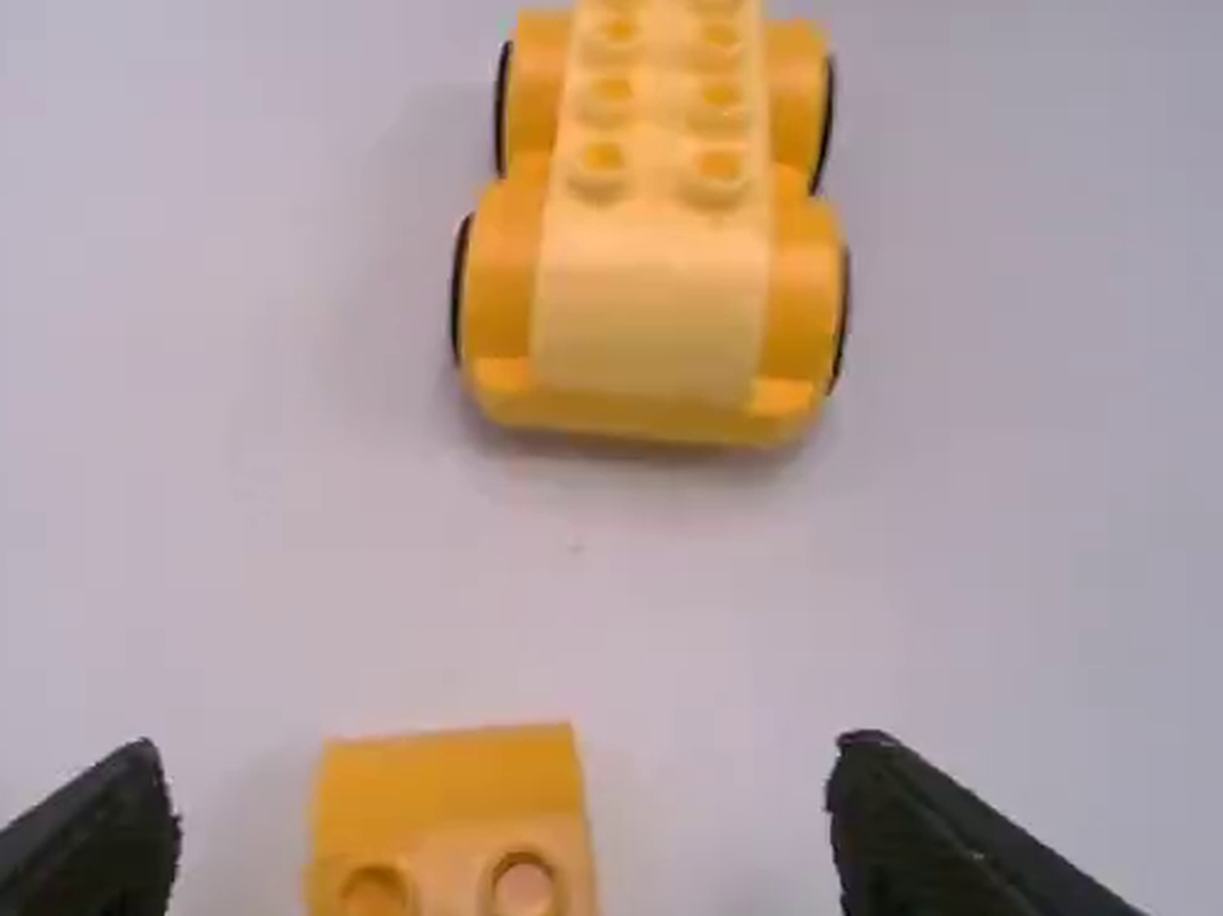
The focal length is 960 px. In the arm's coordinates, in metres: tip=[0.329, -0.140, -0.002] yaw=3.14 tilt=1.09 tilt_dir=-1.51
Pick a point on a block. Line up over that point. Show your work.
Block: at (458, 902)
Spot straight below the gripper: (521, 830)
Offset right in the picture ≈ -0.007 m
Offset up in the picture ≈ -0.007 m
Picture right, in the arm's axes = (cos(yaw), sin(yaw)) = (cos(3.14), sin(3.14)) = (-1.000, 0.002)
Picture up, in the arm's axes = (-sin(yaw), cos(yaw)) = (-0.002, -1.000)
Move = offset right × picture right + offset up × picture up = -0.007 × (-1.000, 0.002) + (-0.007) × (-0.002, -1.000) = (0.007, 0.007) m
Goal = tip + move = (0.329, -0.140) + (0.007, 0.007) = (0.336, -0.133) m
Distance to move = √(0.007² + 0.007²) = 0.010 m
Lined up before the move (within 0.02 m)? 0.010 < 0.02, so yes
